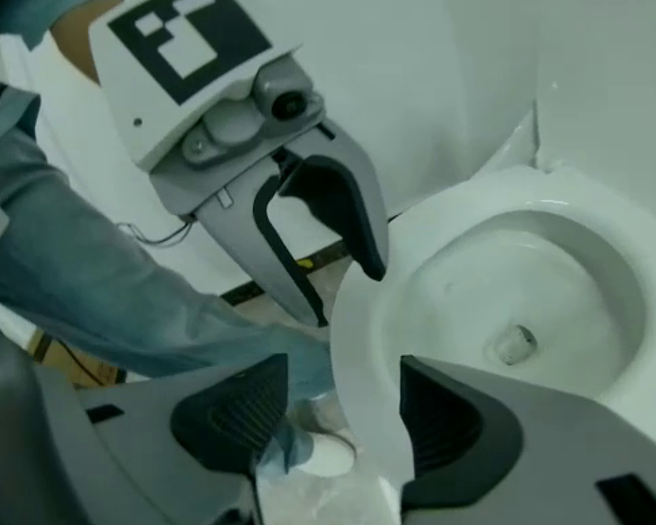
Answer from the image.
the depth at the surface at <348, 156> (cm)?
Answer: 13.1 cm
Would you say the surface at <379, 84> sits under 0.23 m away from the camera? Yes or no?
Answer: no
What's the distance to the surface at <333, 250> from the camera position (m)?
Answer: 0.841 m
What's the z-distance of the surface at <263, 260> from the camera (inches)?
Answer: 4.8 in
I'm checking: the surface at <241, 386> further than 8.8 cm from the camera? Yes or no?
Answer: no
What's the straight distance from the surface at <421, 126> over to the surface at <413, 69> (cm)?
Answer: 21.7 cm
